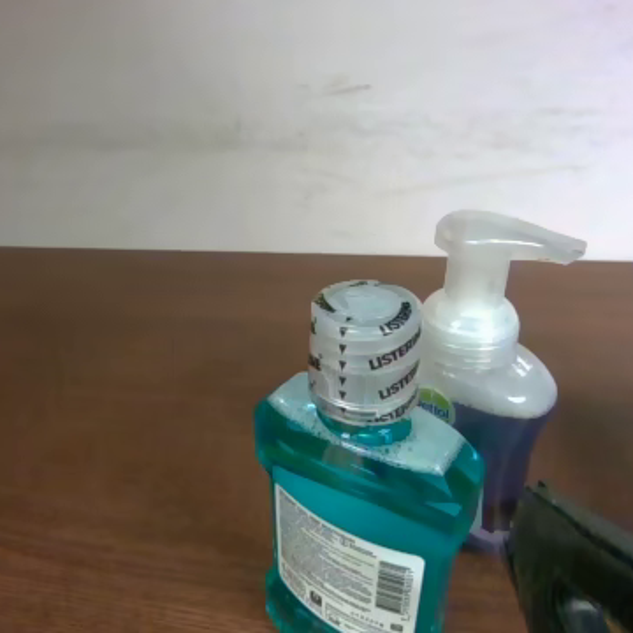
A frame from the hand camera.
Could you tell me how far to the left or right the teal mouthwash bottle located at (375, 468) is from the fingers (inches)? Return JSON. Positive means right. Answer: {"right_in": 1.6}
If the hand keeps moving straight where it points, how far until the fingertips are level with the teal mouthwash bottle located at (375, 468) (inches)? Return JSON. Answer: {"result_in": 2.3}
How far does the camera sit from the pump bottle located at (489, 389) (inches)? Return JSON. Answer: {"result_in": 9.4}
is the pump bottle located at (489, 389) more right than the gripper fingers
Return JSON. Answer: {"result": true}
